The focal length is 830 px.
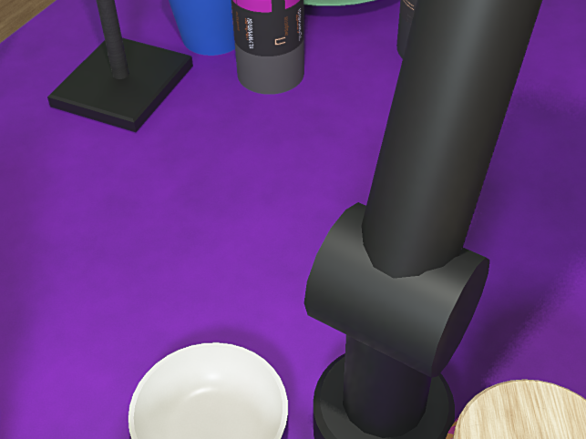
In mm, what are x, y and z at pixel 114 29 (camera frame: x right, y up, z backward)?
(-147, 156, -682)

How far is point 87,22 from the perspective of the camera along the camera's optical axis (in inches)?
31.67

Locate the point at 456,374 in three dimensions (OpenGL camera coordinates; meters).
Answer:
(0.103, -0.098, -0.528)

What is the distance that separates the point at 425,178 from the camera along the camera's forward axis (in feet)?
1.14

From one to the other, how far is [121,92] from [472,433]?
450mm

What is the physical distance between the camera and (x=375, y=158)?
0.67 metres

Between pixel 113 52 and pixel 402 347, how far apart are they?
16.85 inches

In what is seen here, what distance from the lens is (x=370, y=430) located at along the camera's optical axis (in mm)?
459

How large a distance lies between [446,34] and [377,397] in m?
0.20

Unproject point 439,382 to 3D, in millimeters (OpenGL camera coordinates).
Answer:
(85, -95, -484)

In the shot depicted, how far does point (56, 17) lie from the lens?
31.92 inches

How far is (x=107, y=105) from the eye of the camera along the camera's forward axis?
694 millimetres

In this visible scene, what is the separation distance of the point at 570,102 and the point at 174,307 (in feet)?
1.25

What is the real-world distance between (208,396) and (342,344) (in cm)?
9.4

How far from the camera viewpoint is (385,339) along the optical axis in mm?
378

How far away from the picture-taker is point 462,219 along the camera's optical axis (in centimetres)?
36.1

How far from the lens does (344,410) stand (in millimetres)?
473
